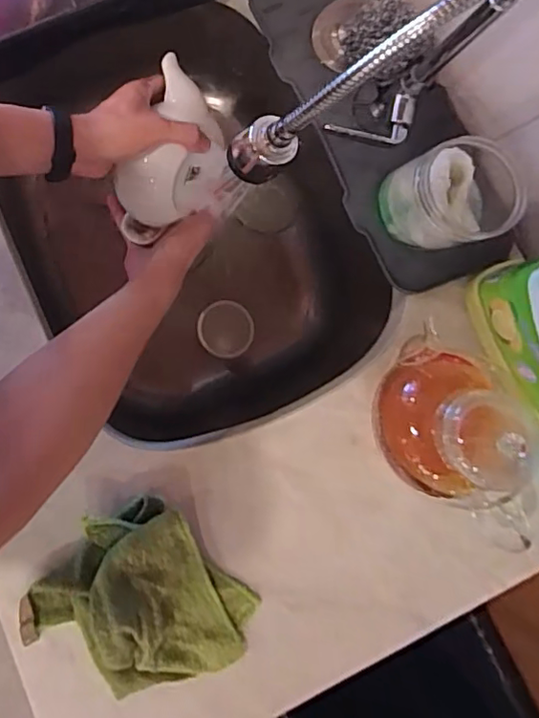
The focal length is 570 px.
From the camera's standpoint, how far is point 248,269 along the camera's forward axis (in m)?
0.781

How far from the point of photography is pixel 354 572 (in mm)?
604

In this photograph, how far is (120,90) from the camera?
467mm

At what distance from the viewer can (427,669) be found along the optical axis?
1154mm

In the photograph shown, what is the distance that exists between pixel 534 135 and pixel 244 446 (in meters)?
0.383

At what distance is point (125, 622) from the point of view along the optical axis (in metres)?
0.507

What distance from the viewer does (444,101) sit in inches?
23.10

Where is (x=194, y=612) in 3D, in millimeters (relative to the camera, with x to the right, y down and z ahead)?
(-77, 198, 555)

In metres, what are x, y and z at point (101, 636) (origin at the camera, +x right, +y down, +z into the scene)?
(-0.143, 0.203, 0.501)

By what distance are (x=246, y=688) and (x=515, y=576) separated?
261mm

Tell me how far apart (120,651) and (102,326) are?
0.826ft

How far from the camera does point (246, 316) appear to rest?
75.4 cm

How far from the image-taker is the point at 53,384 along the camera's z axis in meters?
0.404

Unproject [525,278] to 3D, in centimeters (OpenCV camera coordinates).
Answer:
(19.8, -8.2, 52.1)

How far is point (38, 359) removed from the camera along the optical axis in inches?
16.90

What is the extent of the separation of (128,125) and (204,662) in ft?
1.517

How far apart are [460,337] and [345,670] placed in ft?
1.010
